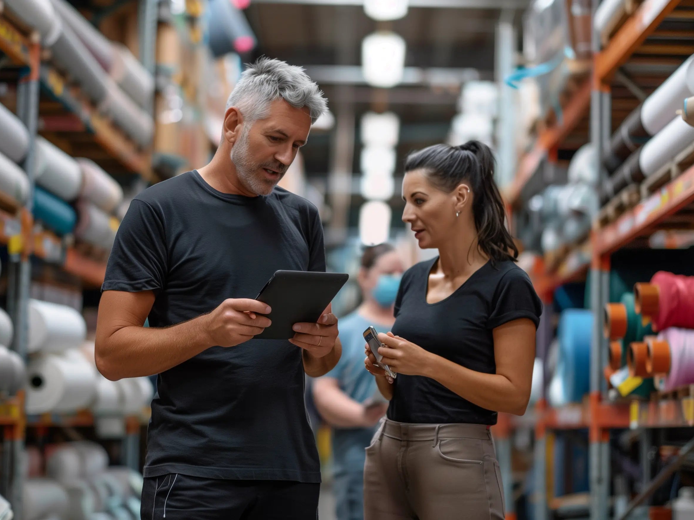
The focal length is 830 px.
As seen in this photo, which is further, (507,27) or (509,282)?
(507,27)

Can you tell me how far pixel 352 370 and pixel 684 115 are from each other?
6.77 ft

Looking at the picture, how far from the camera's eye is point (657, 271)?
14.5 feet

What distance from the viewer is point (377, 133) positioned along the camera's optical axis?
10.7 m

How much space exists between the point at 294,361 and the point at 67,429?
14.2 feet

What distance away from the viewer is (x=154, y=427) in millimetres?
2229

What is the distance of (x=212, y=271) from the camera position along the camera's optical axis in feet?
7.33

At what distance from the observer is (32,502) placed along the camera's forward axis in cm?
428

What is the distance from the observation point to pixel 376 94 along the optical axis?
578 inches

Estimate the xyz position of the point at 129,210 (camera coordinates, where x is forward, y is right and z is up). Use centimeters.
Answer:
(222, -58, 13)

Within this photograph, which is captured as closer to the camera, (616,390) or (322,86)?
(616,390)

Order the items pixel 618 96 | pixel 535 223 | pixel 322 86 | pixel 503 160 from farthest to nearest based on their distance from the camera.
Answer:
1. pixel 322 86
2. pixel 503 160
3. pixel 535 223
4. pixel 618 96

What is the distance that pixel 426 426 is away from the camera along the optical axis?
2473 millimetres

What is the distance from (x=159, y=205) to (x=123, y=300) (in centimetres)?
28

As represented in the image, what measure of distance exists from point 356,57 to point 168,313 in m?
12.1

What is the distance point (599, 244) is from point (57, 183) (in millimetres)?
3039

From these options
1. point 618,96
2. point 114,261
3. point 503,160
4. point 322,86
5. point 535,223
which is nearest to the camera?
point 114,261

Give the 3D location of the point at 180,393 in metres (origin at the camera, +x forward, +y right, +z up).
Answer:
(2.20, -0.44, -0.35)

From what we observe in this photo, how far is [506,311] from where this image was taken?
245 cm

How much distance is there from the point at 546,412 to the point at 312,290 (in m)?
4.51

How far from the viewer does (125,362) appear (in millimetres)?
2118

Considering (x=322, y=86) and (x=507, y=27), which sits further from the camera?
(x=322, y=86)

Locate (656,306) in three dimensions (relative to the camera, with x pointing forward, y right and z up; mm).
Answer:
(3273, 1210, -182)
